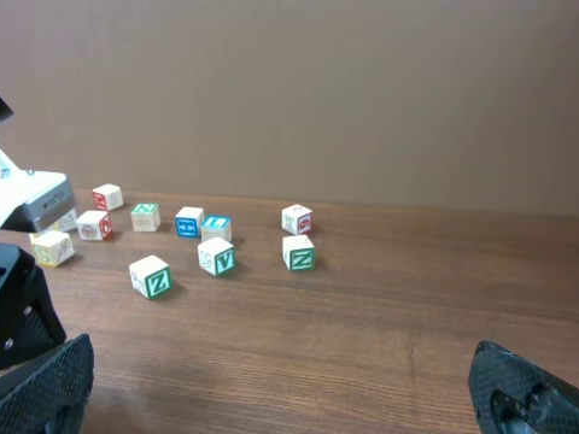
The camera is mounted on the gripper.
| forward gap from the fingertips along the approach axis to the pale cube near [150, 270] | 10.7 inches |
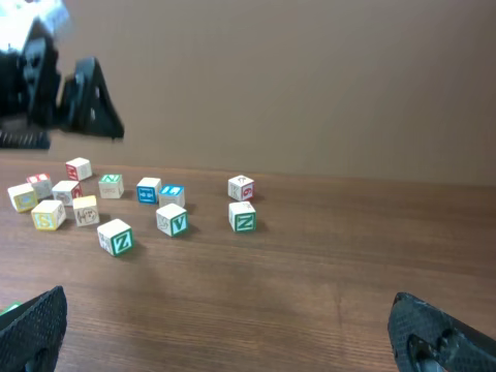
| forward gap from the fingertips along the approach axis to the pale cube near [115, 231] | 10.7 inches |
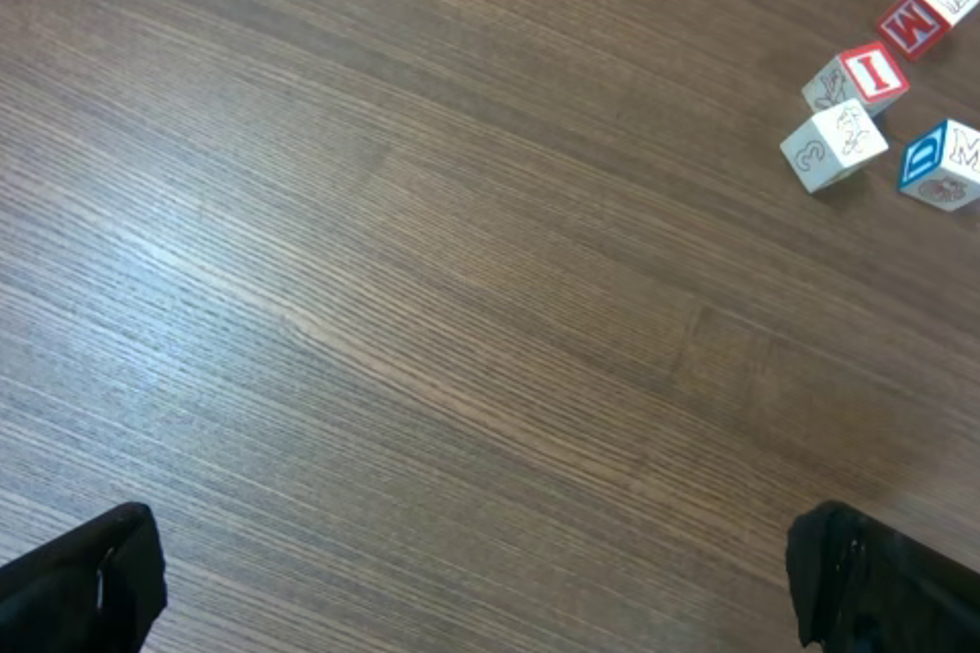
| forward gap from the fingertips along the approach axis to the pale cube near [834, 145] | 9.7 inches |
